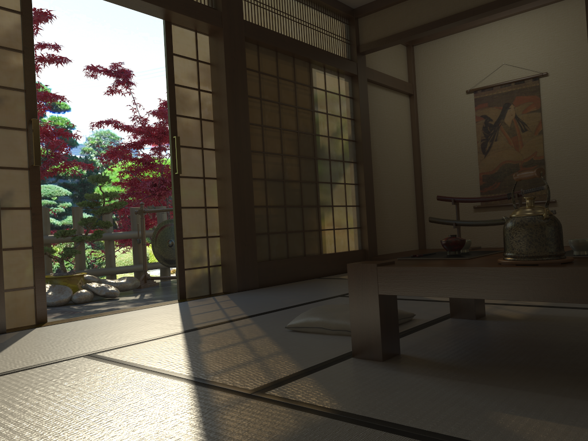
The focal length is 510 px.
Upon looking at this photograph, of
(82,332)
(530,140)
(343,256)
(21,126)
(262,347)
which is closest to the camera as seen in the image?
(262,347)

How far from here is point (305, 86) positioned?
5.25 m

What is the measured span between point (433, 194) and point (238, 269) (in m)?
3.53

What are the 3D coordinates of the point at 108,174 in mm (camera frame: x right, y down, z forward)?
(-3665, -912, 10048)

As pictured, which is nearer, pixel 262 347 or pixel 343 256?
pixel 262 347

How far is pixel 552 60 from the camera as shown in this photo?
229 inches

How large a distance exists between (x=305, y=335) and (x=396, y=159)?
4.60 metres

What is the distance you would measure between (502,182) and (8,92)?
208 inches

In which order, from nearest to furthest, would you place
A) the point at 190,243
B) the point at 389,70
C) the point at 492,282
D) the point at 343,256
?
the point at 492,282
the point at 190,243
the point at 343,256
the point at 389,70

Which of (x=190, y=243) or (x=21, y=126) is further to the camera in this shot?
(x=190, y=243)

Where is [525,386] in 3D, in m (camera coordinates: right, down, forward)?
(0.67, 0.48, 1.46)

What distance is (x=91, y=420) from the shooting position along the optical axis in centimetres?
140

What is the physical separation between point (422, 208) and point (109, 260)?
13.6 feet

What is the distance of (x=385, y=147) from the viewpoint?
635 centimetres

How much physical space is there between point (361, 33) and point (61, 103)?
635cm

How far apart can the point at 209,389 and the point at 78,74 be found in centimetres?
966

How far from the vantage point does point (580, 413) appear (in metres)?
1.24

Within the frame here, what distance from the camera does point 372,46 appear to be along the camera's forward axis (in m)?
5.75

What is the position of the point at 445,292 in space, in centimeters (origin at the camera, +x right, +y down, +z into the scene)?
(49, 23, 165)

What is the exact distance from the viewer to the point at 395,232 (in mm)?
6431

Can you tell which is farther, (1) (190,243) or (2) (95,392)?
(1) (190,243)

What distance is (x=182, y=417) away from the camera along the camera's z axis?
54.2 inches

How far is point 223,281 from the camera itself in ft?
14.3
